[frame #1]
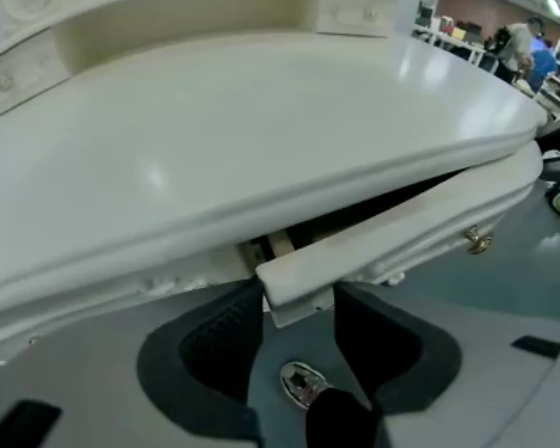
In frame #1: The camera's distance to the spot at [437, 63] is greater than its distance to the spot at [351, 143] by 7 cm.
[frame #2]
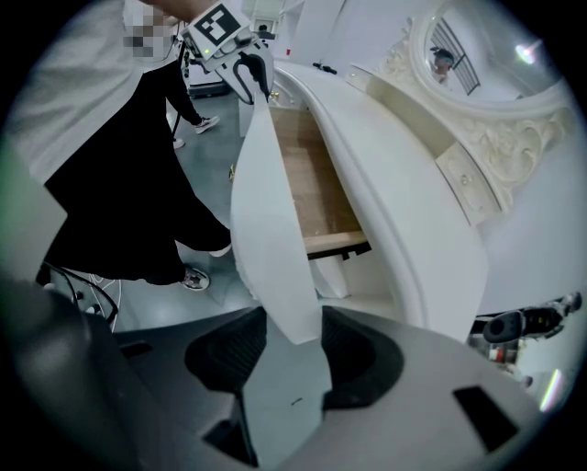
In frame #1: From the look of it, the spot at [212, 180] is 8 cm from the camera.
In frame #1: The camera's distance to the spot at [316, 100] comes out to 12 cm.
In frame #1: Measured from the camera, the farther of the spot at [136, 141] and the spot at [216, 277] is the spot at [216, 277].
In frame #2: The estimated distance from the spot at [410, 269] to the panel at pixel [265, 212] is 11 cm.
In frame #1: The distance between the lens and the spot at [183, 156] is 9 cm.
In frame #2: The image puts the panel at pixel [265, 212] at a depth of 10 cm.
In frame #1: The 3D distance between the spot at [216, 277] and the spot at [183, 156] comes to 9 cm.
